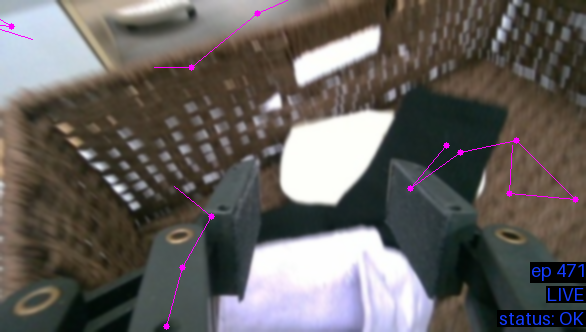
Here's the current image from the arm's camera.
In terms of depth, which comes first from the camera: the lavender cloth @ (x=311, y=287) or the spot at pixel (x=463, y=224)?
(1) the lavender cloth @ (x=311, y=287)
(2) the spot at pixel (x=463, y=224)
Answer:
(2) the spot at pixel (x=463, y=224)
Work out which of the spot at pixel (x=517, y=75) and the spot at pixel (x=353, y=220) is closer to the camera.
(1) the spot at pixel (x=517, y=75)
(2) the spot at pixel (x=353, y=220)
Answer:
(2) the spot at pixel (x=353, y=220)
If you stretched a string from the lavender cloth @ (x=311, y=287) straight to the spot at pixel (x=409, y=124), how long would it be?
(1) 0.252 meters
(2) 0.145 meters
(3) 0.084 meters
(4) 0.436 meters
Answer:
(2) 0.145 meters
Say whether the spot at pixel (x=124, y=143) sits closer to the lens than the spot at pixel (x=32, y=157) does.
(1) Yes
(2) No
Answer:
(2) No
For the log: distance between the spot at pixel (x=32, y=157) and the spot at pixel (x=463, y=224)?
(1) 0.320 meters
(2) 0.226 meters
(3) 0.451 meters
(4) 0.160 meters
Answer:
(4) 0.160 meters
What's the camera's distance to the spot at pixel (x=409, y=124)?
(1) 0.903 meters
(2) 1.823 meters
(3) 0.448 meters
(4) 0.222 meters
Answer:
(4) 0.222 meters
